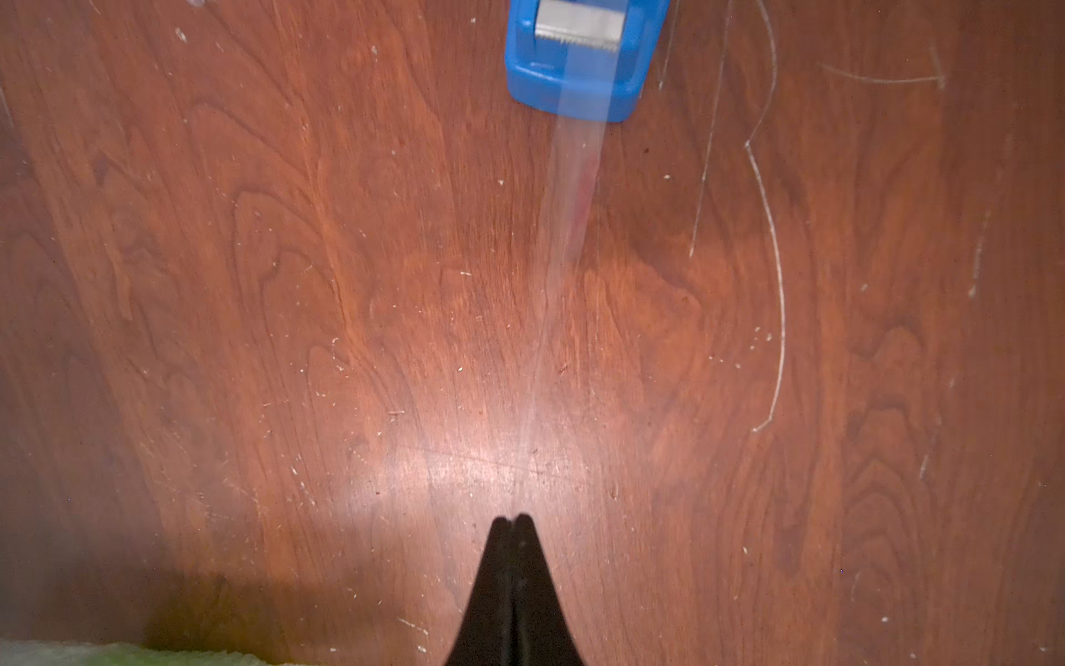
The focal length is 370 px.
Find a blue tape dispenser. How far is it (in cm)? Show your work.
Position in the image: (578, 54)
Edges: (505, 61), (650, 61)
Span in pixels = 650 - 505 = 145 px
True span ~ 4.7 cm
Distance = focal length * true span / span in pixels = 370 * 4.7 / 145 = 12.0 cm
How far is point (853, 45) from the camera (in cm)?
13.5
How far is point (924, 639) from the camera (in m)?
0.177
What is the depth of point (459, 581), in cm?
19.9
